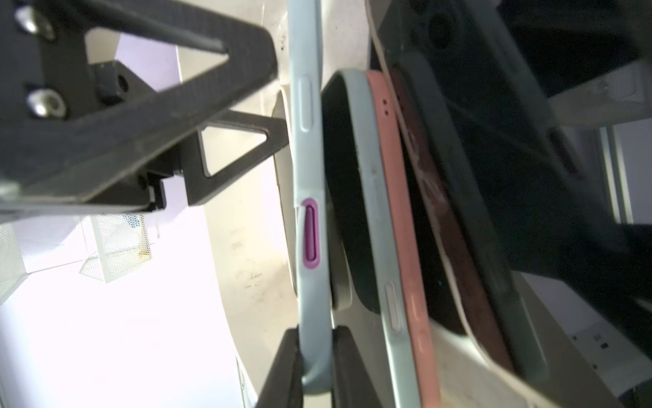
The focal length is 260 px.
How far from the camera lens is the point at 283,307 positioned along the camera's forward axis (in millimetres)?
234

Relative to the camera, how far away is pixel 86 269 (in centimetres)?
45.5

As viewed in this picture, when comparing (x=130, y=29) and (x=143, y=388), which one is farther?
(x=143, y=388)

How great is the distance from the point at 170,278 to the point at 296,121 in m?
0.592

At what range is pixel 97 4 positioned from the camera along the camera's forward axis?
65 millimetres

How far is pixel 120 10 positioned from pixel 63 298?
1.956 ft

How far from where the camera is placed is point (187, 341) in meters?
0.581

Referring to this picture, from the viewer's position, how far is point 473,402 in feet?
0.427

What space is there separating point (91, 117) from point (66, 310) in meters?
0.597

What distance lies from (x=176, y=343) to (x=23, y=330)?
0.250 metres

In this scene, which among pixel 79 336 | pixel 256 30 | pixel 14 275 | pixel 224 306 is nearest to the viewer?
pixel 256 30

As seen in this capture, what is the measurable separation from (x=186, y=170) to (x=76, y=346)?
548 mm

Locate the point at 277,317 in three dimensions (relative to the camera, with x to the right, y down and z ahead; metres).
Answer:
(-0.044, 0.093, 0.227)

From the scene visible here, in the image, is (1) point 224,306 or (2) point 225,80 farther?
(1) point 224,306

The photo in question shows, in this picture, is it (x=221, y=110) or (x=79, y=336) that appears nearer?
(x=221, y=110)

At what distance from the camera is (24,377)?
1.397 ft

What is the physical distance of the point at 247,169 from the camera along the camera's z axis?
165mm

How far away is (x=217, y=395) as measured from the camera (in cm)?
64.1

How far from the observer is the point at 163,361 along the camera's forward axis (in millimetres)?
557

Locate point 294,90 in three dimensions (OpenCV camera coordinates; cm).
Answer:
(-1.0, -3.3, 7.8)

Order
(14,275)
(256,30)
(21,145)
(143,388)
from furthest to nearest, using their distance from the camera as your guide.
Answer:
(143,388)
(14,275)
(256,30)
(21,145)

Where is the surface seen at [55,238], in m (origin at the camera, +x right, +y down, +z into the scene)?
(-0.454, 0.055, 0.411)

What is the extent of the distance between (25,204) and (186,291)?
1.937ft
